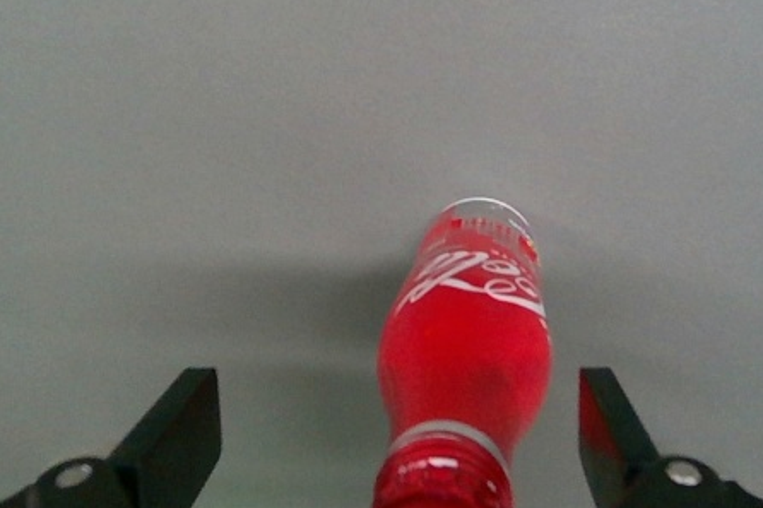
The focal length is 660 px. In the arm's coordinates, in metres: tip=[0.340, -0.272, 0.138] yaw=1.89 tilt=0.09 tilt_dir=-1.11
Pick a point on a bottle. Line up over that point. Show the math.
Bottle: at (466, 329)
Going straight down, the gripper lands at: (390, 384)
Gap right in the picture: about 0.018 m
Gap up in the picture: about 0.010 m
Picture right, in the arm's axes = (cos(yaw), sin(yaw)) = (cos(1.89), sin(1.89)) = (-0.314, 0.949)
Picture up, in the arm's axes = (-sin(yaw), cos(yaw)) = (-0.949, -0.314)
Move = gap right * picture right + gap up * picture up = 0.018 * (-0.314, 0.949) + 0.010 * (-0.949, -0.314) = (-0.015, 0.014) m
Target = tip + move = (0.340, -0.272) + (-0.015, 0.014) = (0.325, -0.258) m
Distance to move = sqrt((-0.015)^2 + 0.014^2) = 0.021 m
Already lined up (within 0.02 m)? 0.021 >= 0.02, so no
